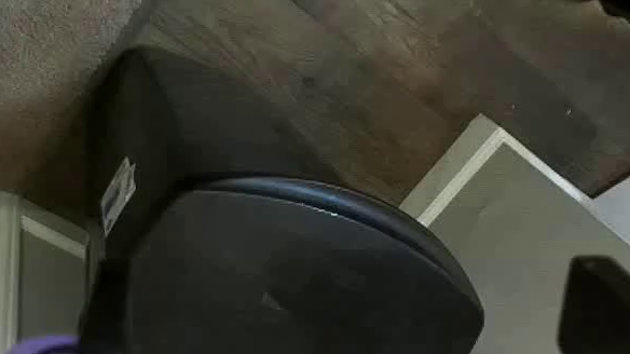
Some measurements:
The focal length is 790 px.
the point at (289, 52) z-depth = 1.32 metres
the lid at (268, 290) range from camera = 0.74 metres
